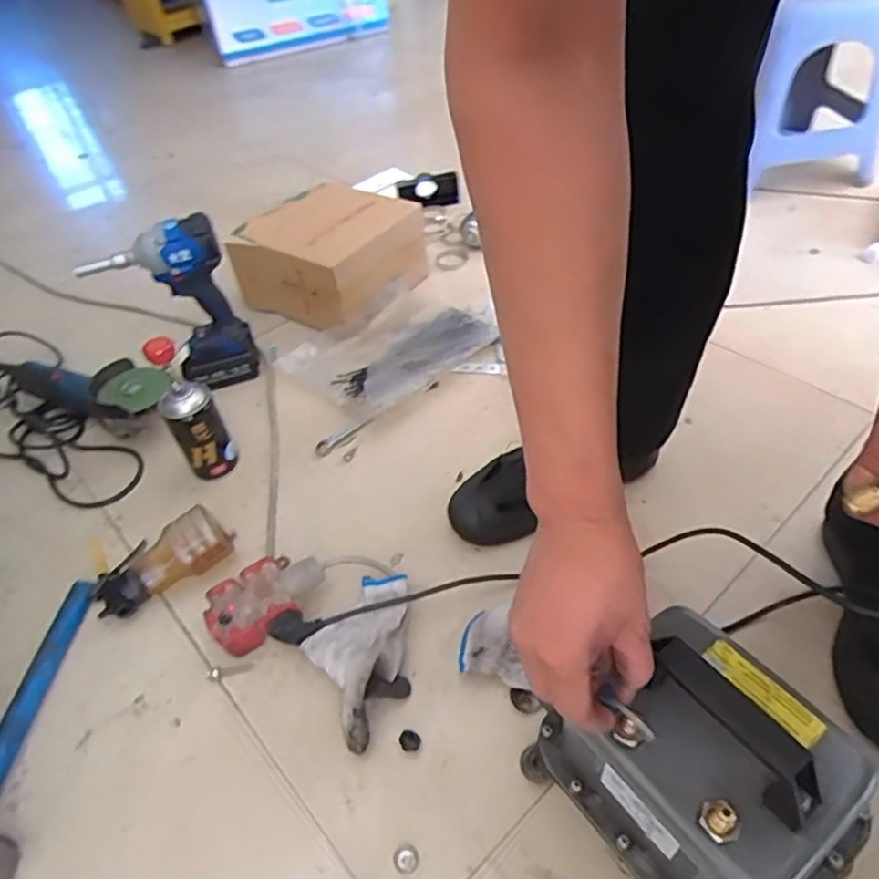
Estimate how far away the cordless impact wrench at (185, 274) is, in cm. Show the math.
Edges: (155, 223), (215, 390)
Actual size parallel to the image plane ≈ 25.2 cm
Size in the image = √((215 − 155)² + (390 − 223)²) = 177 px
Focal length ≈ 650 px
Distance = focal length × actual size ÷ size in the image = 650 × 25.2 ÷ 177 = 92.5 cm
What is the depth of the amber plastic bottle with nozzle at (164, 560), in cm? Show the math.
Edges: (99, 615), (224, 527)
Actual size parallel to the image plane ≈ 17.6 cm
Size in the image = √((224 − 99)² + (615 − 527)²) = 153 px
Distance = focal length × actual size ÷ size in the image = 650 × 17.6 ÷ 153 = 74.8 cm
